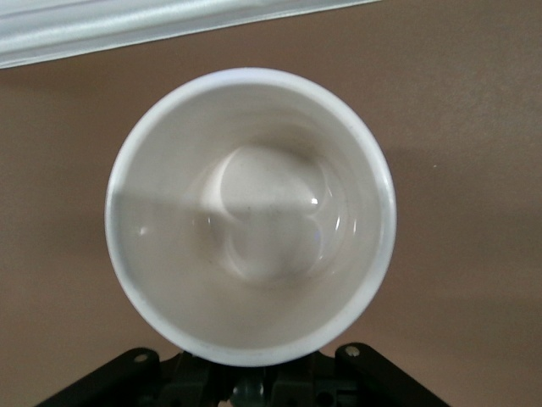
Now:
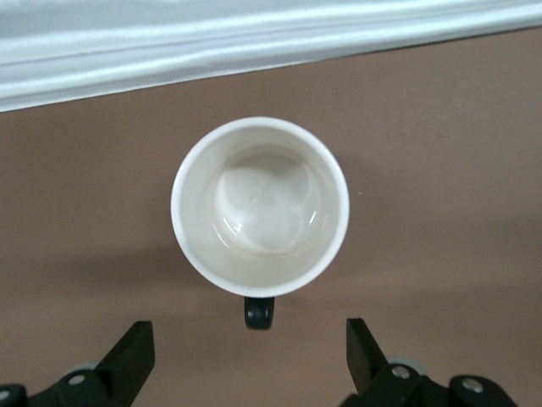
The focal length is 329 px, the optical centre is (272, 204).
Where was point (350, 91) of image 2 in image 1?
[434, 38]
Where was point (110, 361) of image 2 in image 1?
on the gripper
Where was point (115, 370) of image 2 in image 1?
on the gripper
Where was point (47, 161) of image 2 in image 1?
[90, 112]
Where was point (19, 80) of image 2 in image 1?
[65, 24]
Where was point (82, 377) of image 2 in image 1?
on the gripper
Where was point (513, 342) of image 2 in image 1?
out of view
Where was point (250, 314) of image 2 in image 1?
moved
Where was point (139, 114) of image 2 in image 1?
[184, 63]
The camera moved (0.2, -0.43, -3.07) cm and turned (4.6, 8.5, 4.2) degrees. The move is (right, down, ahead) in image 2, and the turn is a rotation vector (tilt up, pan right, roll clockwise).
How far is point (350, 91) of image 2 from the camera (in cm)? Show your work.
Match in image 1: (434, 38)
Lens distortion: small
Corrected for the turn = (434, 38) rotated by (-4.6, -8.5, -4.2) degrees = (362, 69)
Parallax in y = 69 - 91 = -22 px
Pixels from centre = 69 - 204 = -135 px
Depth = (focal length * move down - pixels from centre * move ahead) / parallax = (329 * (-0.43) - (-135) * (-3.07)) / (-22) = (-141.47 - 414.45) / (-22) = -555.92 / (-22) = 25.3 cm
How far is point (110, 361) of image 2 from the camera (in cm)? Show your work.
Match in image 1: it moves with the camera, so can't triangulate
Depth ~ 11.5 cm
